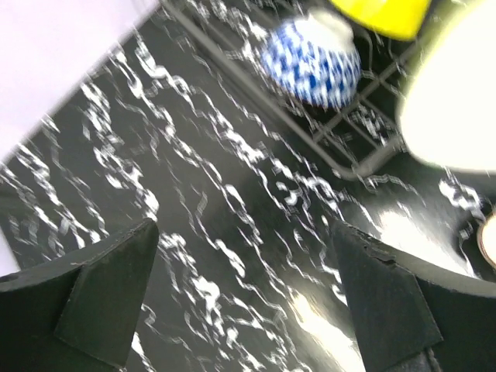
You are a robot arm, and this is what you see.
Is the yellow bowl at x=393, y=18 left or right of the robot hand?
right
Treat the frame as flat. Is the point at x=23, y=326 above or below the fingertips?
below
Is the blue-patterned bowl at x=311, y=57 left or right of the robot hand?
right
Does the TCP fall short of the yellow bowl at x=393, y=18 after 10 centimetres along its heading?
yes
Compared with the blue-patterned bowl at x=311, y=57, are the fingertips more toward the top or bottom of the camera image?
bottom
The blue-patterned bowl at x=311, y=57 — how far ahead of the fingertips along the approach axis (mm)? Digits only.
204
